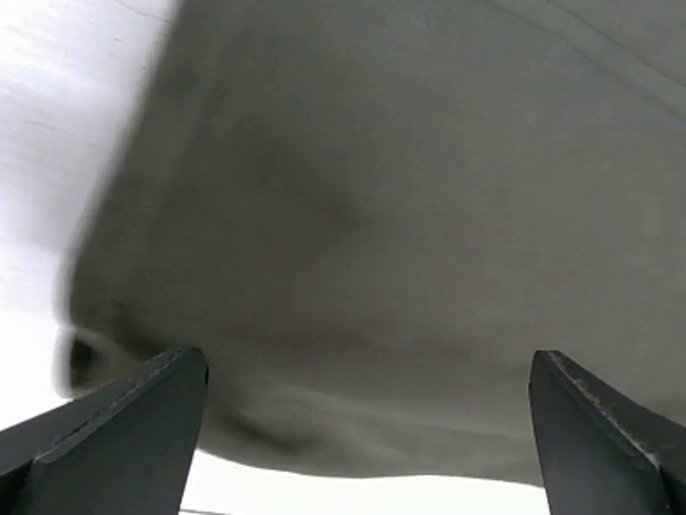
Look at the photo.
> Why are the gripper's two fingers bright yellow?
They aren't; they're dark grey.
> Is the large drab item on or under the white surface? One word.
On
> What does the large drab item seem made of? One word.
Fabric
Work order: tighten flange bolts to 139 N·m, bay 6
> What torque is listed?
139 N·m
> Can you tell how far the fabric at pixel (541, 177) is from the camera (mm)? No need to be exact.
232 mm
